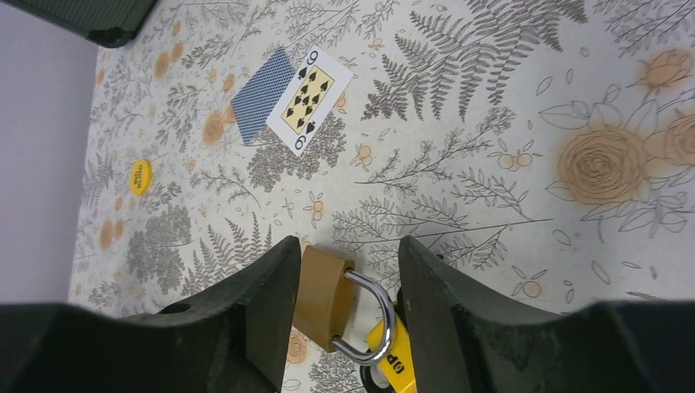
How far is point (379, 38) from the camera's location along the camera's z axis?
286 millimetres

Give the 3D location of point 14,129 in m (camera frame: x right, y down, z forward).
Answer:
(-0.599, -0.126, 0.625)

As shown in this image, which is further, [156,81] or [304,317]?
[156,81]

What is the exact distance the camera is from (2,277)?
1.953ft

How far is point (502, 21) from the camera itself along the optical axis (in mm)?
230

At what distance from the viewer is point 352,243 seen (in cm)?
27.5

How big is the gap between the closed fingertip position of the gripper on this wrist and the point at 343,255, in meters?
0.131

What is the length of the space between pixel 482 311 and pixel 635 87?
0.188 metres

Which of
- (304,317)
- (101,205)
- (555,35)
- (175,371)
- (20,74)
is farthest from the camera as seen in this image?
(20,74)

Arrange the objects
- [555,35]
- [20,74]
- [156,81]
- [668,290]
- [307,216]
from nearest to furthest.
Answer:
[668,290], [555,35], [307,216], [156,81], [20,74]

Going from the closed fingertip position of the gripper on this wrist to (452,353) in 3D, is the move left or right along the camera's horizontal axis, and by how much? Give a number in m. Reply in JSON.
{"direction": "right", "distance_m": 0.021}

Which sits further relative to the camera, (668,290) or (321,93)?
(321,93)

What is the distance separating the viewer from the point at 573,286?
0.622 feet

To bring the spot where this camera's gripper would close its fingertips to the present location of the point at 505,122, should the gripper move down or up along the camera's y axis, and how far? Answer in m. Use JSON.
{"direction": "up", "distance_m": 0.067}

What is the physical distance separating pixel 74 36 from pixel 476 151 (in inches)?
33.86

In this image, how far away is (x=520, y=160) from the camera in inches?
8.40

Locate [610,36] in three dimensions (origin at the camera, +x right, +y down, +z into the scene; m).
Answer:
(0.144, -0.091, 0.195)

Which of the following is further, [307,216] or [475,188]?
[307,216]

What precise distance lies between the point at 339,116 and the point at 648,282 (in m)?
0.229

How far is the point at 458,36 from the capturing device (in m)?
0.247

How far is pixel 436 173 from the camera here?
24.3cm

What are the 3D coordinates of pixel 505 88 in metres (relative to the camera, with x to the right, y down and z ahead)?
(0.098, -0.071, 0.224)

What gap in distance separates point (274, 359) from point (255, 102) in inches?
12.20

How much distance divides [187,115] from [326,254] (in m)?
0.297

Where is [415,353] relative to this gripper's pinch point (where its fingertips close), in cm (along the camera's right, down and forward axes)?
(2.2, 3.2, -3.4)

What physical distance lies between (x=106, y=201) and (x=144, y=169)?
125mm

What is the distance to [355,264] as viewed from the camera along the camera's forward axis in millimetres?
270
